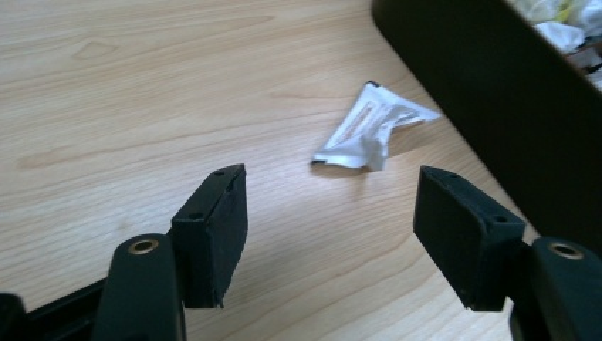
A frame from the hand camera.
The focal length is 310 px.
Taking depth into account, what's the distance between the spot at pixel (x=75, y=225) and the spot at pixel (x=105, y=157) in cm? A rough figure will do. Roughly 3 cm.
Find which of the spot at pixel (x=541, y=212) and the spot at pixel (x=75, y=225) lies farther from the camera. The spot at pixel (x=541, y=212).
What is the distance between the spot at pixel (x=232, y=101) and the spot at pixel (x=181, y=155), measured point to point in cm? A rough figure will do. Roughly 4 cm.
